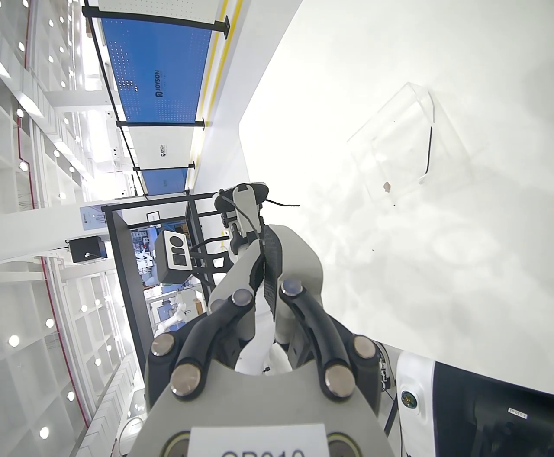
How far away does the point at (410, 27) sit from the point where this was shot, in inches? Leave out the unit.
8.0

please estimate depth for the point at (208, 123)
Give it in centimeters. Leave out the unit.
289.9

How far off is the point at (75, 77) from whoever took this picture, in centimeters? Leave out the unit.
402.2

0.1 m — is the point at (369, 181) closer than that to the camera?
Nope.

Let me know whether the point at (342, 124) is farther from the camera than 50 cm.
Nope.

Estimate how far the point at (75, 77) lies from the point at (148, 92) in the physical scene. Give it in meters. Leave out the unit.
3.956

